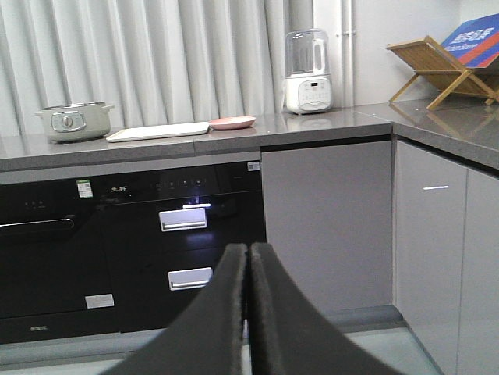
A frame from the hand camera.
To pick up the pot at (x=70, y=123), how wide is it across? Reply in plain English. 0.13 metres wide.
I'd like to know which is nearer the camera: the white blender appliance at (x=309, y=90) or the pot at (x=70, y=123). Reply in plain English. I'd say the pot.
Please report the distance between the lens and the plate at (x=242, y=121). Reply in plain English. I'd say 1.57 metres.
